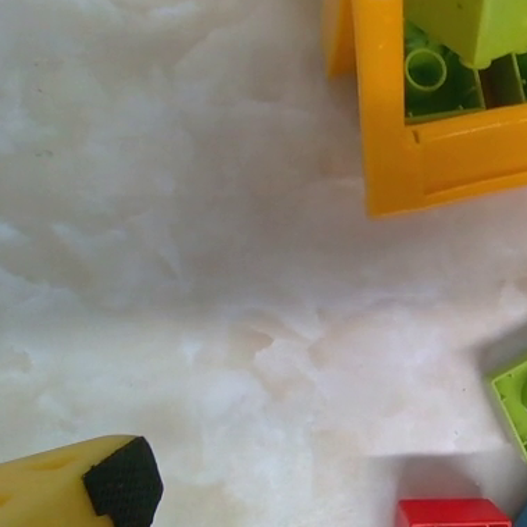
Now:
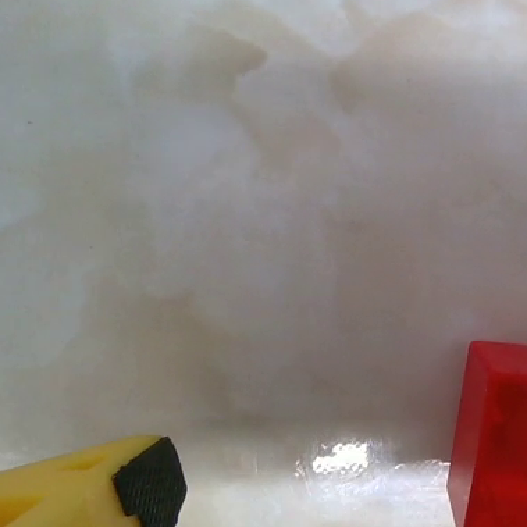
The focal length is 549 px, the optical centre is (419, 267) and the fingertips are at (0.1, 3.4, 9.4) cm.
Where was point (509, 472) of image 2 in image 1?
out of view
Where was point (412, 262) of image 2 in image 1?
[359, 452]
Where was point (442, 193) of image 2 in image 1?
[375, 410]
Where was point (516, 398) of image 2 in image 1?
out of view
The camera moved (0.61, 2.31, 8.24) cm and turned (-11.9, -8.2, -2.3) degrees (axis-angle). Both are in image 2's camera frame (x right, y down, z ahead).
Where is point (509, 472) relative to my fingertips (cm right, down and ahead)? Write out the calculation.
Same point in image 1: out of view, so can't triangulate
Depth by eye ≈ 9.3 cm
Right of the camera = (x - centre x) · depth / focal length = (509 - 419) · 9.3 / 549 = 1.5 cm
Down from the camera = (y - centre y) · depth / focal length = (472 - 267) · 9.3 / 549 = 3.5 cm
From the fingertips = (right, down, depth) - fingertips = (1.5, 3.5, 9.3) - (0.1, 3.4, 9.4) = (1.4, 0.1, -0.1) cm
Would the fingertips close on that exact spot? yes
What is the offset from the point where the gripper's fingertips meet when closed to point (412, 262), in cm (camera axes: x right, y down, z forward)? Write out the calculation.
Same point in image 1: (359, 452)
Lens distortion: small
Without the rotation = (359, 452) rotated by (11.9, 8.2, 2.3) degrees = (434, 330)
Disparity in y = 330 - 262 = 68 px
Pixels from centre = 330 - 267 = 63 px
Depth = (focal length · move down - pixels from centre · move ahead) / disparity = (549 · 2.31 - 63 · 8.24) / 68 = (1268.19 - 519.12) / 68 = 749.07 / 68 = 11.0 cm
Right of the camera = (x - centre x) · depth / focal length = (412 - 419) · 11.0 / 549 = -0.1 cm
Down from the camera = (y - centre y) · depth / focal length = (262 - 267) · 11.0 / 549 = -0.1 cm
From the fingertips = (right, down, depth) - fingertips = (-0.1, -0.1, 11.0) - (0.1, 3.4, 9.4) = (-0.2, -3.5, 1.6) cm
Would the fingertips close on that exact spot? no
